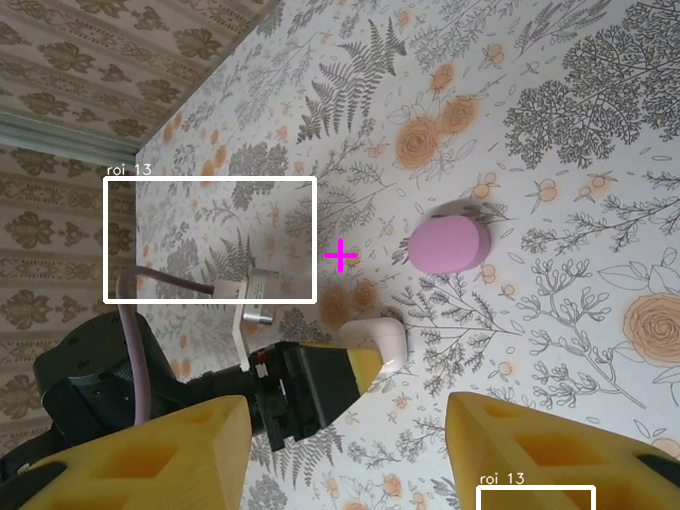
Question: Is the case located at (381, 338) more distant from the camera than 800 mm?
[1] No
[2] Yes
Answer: [1] No

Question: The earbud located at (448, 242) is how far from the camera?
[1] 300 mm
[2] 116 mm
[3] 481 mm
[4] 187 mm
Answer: [1] 300 mm

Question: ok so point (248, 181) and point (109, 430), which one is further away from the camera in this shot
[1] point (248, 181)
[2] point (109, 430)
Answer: [1] point (248, 181)

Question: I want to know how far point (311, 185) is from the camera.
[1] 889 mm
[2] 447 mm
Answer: [2] 447 mm

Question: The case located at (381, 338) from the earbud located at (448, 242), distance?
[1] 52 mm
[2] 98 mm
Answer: [2] 98 mm

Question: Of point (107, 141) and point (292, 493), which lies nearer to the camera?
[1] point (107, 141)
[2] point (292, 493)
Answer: [2] point (292, 493)

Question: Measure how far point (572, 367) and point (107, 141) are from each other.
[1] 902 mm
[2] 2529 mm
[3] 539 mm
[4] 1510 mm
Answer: [1] 902 mm

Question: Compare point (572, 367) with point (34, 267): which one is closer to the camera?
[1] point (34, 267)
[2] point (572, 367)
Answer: [2] point (572, 367)

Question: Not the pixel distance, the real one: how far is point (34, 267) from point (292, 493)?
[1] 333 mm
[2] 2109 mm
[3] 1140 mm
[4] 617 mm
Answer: [4] 617 mm

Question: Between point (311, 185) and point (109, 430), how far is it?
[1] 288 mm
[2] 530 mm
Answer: [1] 288 mm

